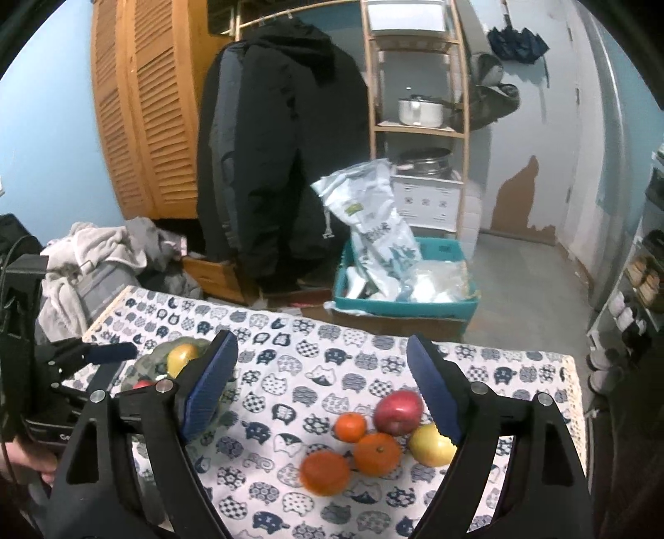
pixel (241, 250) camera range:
712 mm
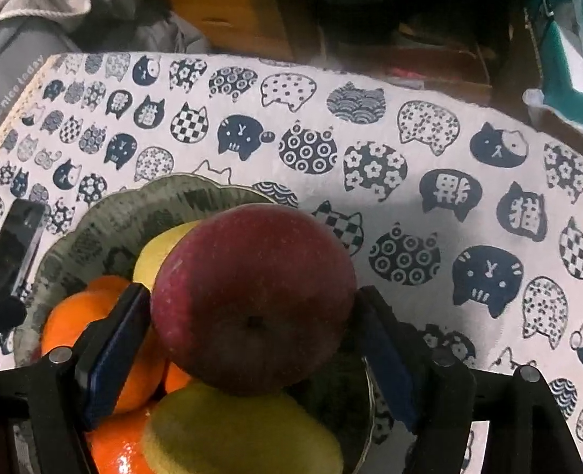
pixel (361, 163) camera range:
206 mm
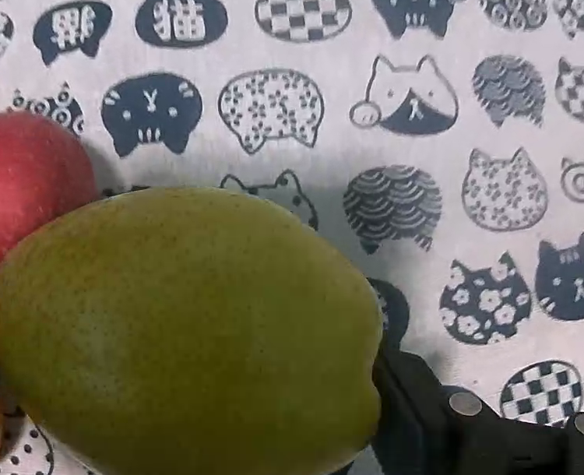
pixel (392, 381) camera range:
89 mm
